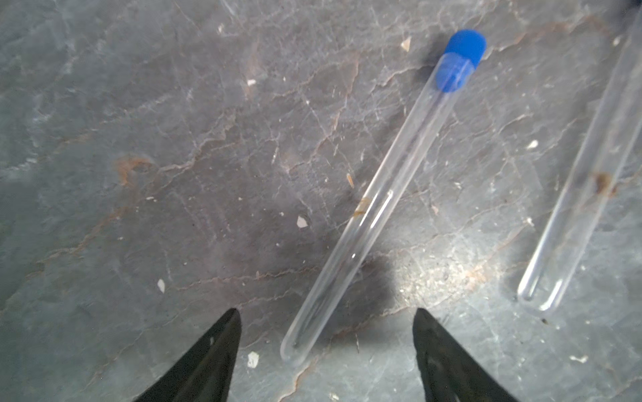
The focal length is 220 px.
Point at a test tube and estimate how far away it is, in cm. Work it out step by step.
Pixel: (458, 63)
Endpoints: (290, 363), (475, 31)
Size in the image = sqrt((475 - 290)^2 + (363 - 31)^2) = 380 px
Physical size ≈ 16.7 cm
Depth = focal length * physical size / size in the image = 220 * 16.7 / 380 = 9.7 cm
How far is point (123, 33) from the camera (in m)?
0.109
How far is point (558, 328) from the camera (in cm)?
11.1
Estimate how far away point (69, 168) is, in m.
0.113
